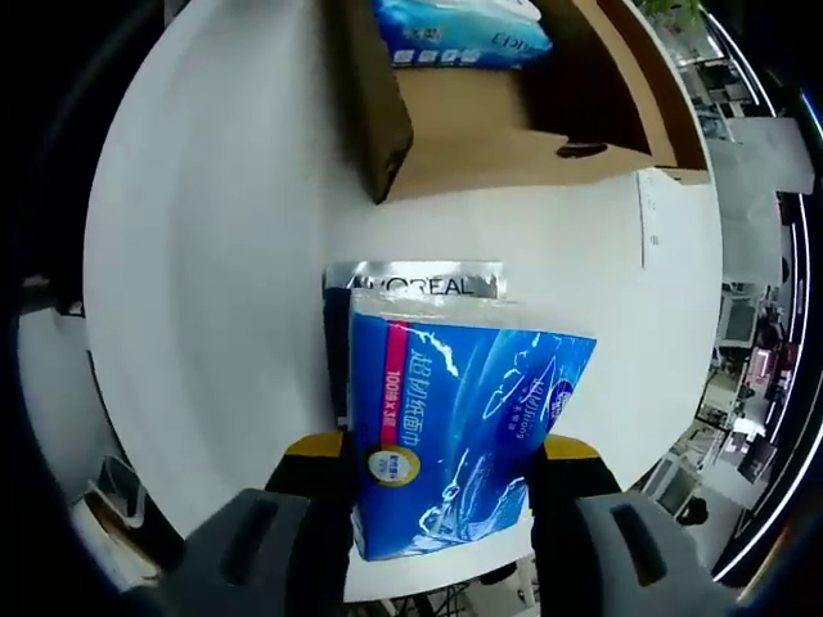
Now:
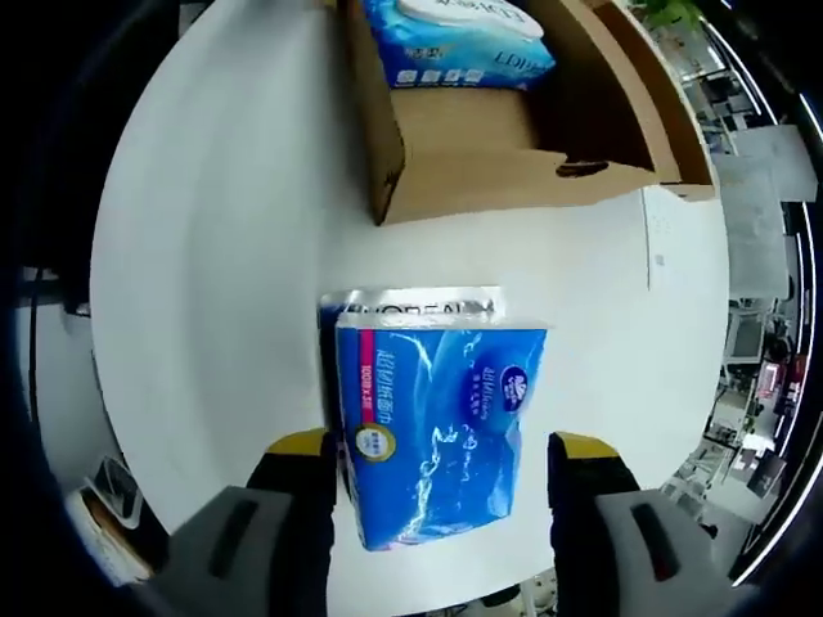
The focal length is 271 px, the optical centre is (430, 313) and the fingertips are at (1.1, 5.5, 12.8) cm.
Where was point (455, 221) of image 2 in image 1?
[455, 198]
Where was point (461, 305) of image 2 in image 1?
[464, 280]
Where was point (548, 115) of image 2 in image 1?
[544, 95]
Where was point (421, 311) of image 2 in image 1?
[426, 284]
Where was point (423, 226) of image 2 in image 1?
[424, 202]
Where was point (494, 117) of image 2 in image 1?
[491, 97]
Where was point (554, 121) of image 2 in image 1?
[550, 102]
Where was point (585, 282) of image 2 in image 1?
[581, 260]
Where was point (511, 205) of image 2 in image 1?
[509, 183]
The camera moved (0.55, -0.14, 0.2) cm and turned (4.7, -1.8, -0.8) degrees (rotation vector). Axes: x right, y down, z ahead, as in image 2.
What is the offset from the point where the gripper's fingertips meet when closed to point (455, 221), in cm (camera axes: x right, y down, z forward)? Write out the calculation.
Match in image 1: (455, 198)
Lens distortion: small
With the camera's turn undone = (455, 198) rotated by (-4.7, 1.8, 0.8) degrees = (464, 223)
Disparity in x = 464 - 455 = 9 px, too small to triangulate
Depth ≈ 16.6 cm
Right of the camera ≈ 1.6 cm
Down from the camera ≈ -5.9 cm
From the fingertips = (right, down, depth) - fingertips = (1.6, -5.9, 16.6) - (1.1, 5.5, 12.8) = (0.5, -11.4, 3.8) cm
Would closing now pinch that exact spot? no
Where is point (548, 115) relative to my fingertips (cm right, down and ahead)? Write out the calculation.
Match in image 1: (544, 95)
Lens distortion: too large to triangulate
Depth ≈ 16.4 cm
Right of the camera ≈ 9.8 cm
Down from the camera ≈ -16.5 cm
From the fingertips = (right, down, depth) - fingertips = (9.8, -16.5, 16.4) - (1.1, 5.5, 12.8) = (8.7, -22.0, 3.6) cm
Would closing now pinch that exact spot? no
